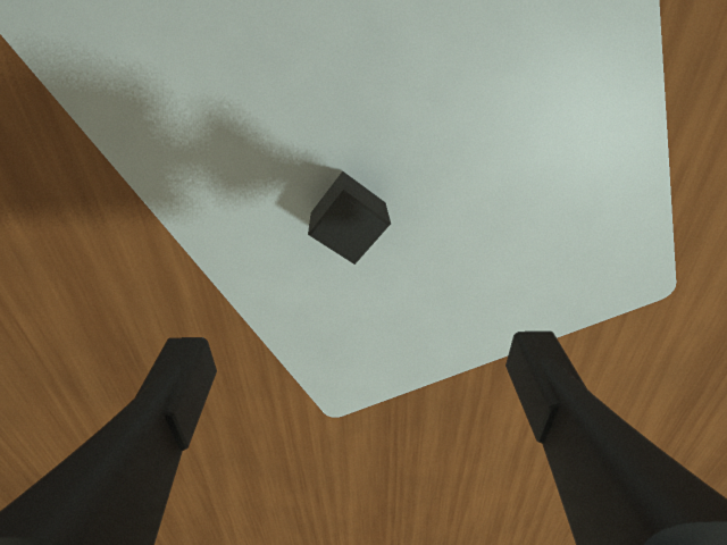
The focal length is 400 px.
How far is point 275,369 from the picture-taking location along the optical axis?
246 millimetres

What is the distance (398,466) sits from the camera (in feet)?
1.01

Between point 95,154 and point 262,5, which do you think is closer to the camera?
point 262,5

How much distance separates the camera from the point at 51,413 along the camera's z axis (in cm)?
25.7

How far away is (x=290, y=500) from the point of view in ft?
1.07

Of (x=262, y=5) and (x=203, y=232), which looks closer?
(x=262, y=5)

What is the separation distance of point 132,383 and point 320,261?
0.481 ft

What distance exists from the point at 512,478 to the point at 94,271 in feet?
1.09

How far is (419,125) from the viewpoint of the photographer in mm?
172

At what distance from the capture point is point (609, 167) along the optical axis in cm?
18.7

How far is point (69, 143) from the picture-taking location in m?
0.17

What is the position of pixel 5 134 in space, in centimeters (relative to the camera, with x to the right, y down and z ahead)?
(-14.9, -5.7, 16.6)

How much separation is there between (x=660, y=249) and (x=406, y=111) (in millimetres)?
157

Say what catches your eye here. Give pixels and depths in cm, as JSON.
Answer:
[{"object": "cube", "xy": [349, 218], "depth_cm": 16.6}]

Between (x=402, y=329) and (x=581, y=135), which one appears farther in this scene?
(x=402, y=329)

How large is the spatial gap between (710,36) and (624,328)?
15.4cm

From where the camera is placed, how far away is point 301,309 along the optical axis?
22.2 centimetres

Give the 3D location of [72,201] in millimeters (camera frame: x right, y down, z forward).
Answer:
(-133, -32, 183)
